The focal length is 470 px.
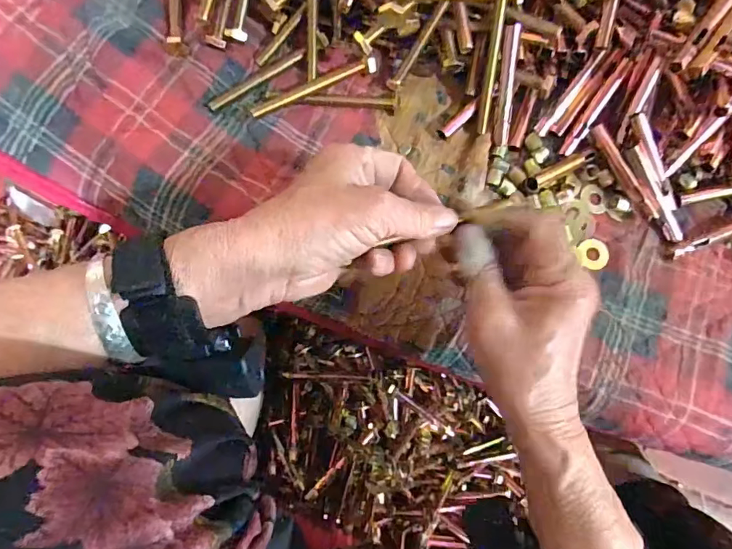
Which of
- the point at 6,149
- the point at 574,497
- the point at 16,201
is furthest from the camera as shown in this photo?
the point at 16,201

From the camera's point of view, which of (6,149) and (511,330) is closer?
(511,330)

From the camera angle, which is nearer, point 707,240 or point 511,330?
point 511,330

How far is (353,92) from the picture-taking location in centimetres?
38.7

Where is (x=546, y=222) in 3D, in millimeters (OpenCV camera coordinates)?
(96, -28, 253)

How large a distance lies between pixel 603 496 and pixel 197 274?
0.245 m

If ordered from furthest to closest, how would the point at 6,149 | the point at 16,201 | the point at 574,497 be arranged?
1. the point at 16,201
2. the point at 6,149
3. the point at 574,497

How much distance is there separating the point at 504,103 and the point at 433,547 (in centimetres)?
53.4

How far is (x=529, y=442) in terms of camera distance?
0.260m

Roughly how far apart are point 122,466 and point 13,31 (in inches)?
14.94

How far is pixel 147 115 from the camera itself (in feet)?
1.154

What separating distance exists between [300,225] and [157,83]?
0.212 meters

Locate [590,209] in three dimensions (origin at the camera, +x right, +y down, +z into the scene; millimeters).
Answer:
(180, -52, 381)

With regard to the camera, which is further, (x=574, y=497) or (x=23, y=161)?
(x=23, y=161)

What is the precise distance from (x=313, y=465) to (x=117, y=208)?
1.054 feet

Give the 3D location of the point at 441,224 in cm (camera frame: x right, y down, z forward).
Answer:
(4.5, -2.9, 28.0)

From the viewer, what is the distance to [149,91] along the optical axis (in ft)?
1.165

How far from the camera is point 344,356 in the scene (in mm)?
530

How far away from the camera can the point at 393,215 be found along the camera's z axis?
252 millimetres

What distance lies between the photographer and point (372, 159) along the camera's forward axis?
0.907ft

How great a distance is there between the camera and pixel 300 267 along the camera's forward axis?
0.786 ft

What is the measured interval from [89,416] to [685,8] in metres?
0.443

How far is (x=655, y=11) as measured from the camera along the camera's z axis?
1.157 feet
